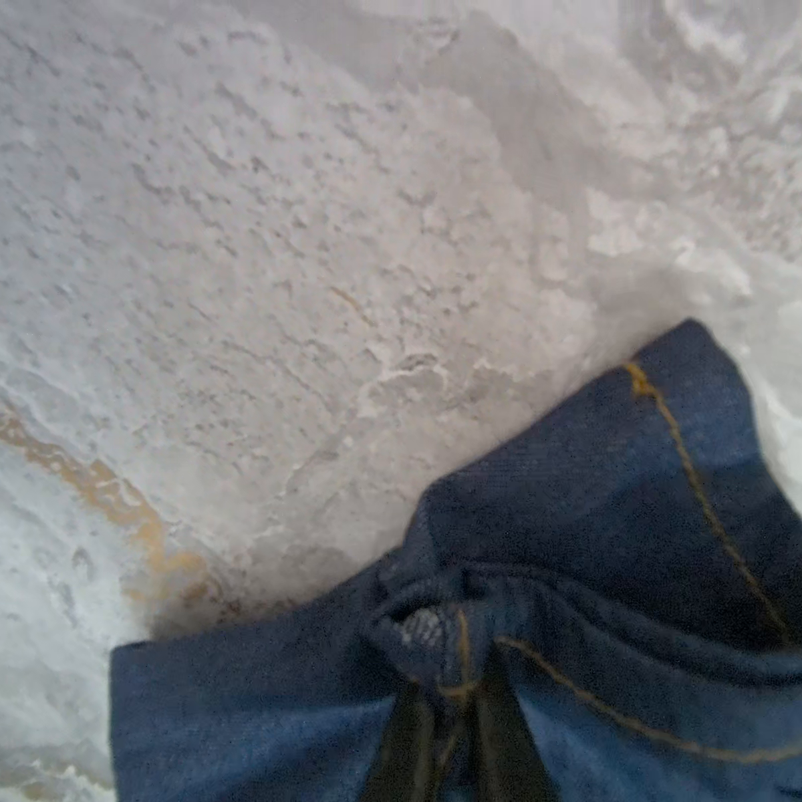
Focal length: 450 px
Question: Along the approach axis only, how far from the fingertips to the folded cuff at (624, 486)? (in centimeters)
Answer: Approx. 1.0 cm.

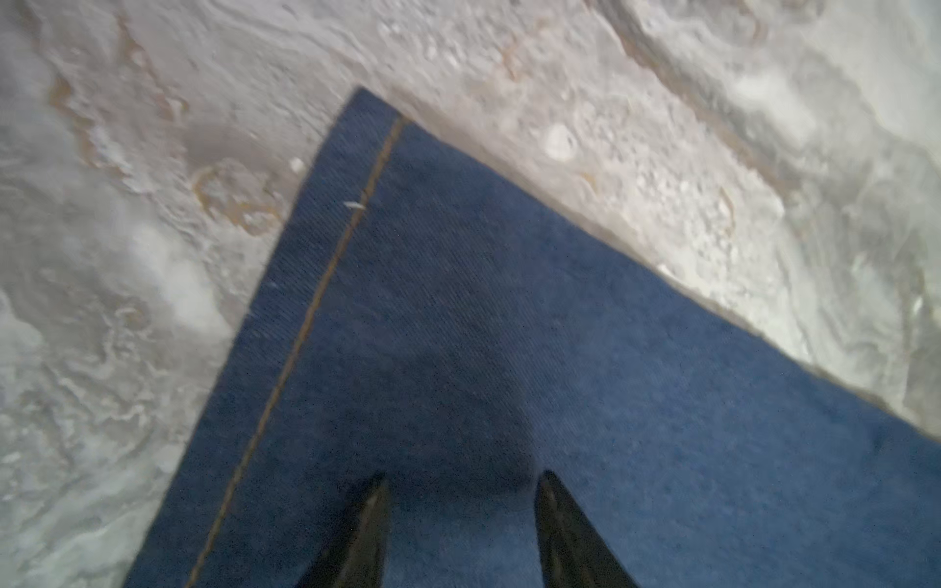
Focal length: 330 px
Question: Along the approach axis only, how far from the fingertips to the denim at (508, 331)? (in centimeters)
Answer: Approx. 2.6 cm.

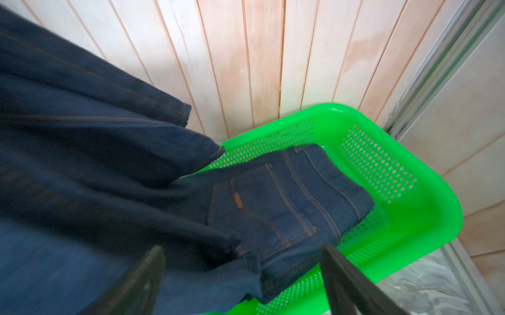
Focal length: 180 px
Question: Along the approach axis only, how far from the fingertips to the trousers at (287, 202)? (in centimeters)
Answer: Approx. 18.8 cm.

